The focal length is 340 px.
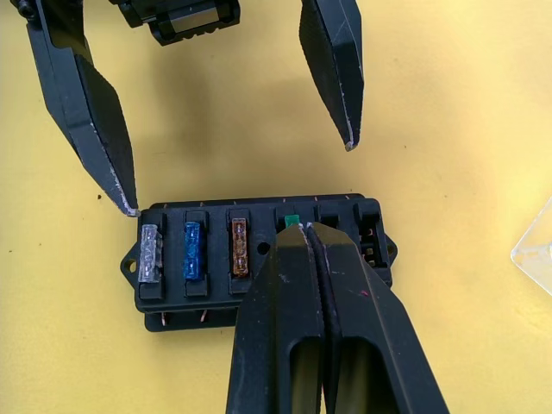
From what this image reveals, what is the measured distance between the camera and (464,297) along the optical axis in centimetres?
14.5

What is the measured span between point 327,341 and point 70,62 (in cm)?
10.7

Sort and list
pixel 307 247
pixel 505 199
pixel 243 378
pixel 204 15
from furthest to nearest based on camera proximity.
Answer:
pixel 505 199 > pixel 204 15 > pixel 307 247 > pixel 243 378

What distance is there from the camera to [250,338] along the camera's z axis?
0.060 meters

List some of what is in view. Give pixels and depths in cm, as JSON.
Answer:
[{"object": "box", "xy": [211, 297], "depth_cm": 11.3}]

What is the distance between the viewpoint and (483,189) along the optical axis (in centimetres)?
16.1

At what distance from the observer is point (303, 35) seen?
0.127 metres

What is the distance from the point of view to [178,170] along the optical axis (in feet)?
0.503

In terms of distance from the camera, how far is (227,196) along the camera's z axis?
15.2 centimetres

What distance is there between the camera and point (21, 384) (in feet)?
0.407

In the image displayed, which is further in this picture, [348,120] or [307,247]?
[348,120]

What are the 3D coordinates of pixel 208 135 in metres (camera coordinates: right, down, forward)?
(-0.032, -0.034, 0.159)

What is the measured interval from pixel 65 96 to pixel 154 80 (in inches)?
2.75

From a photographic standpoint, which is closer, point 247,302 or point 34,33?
point 247,302

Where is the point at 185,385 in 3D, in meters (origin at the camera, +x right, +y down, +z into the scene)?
(-0.034, 0.066, 0.127)

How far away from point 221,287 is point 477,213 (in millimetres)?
122

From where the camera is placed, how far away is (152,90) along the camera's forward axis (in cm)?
16.3

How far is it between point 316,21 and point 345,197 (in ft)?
0.203
